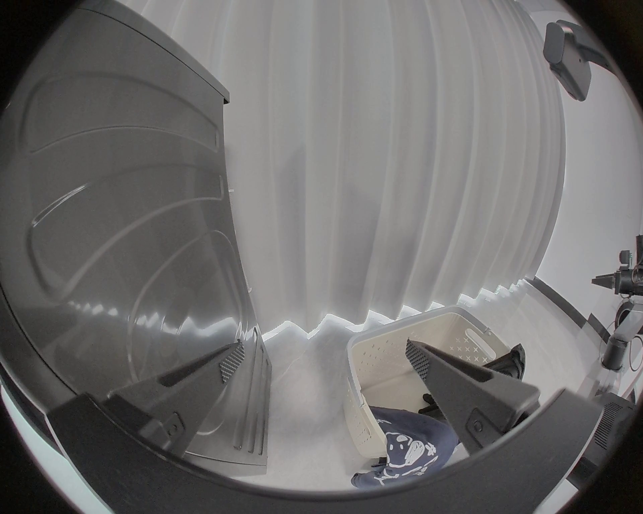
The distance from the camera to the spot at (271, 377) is 56.1 cm.
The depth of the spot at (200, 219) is 21.1 cm.
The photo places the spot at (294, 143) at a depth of 42.1 cm.
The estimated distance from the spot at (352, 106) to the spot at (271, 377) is 96.3 cm.
